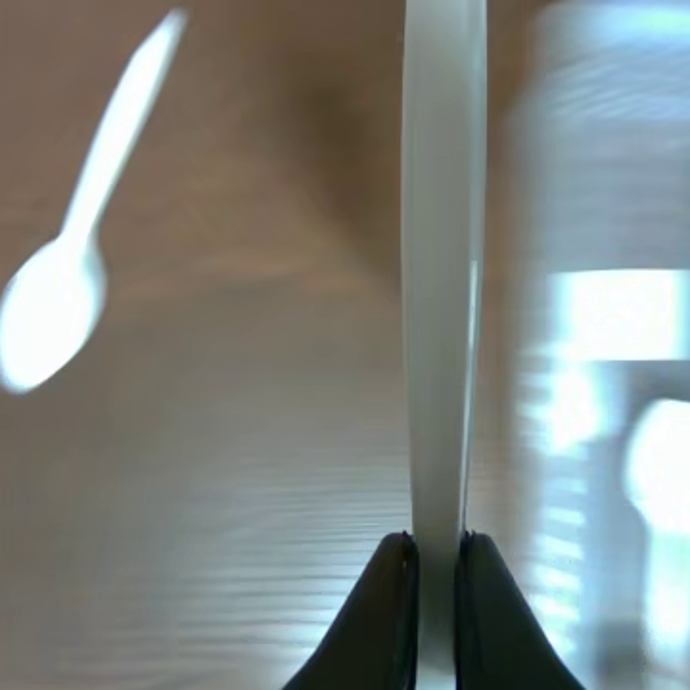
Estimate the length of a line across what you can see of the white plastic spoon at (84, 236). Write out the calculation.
Physical span: about 15.8 cm
Edge pixels: (8, 390), (162, 82)
Span in pixels = sqrt((162 - 8)^2 + (390 - 82)^2) = 344 px
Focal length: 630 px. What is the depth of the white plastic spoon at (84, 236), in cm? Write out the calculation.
Distance = focal length * physical span / span in pixels = 630 * 15.8 / 344 = 28.9 cm
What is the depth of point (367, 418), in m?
0.307
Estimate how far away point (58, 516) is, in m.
0.286
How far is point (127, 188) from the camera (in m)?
0.286
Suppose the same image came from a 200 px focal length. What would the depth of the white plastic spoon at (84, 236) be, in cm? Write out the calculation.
Distance = focal length * physical span / span in pixels = 200 * 15.8 / 344 = 9.2 cm
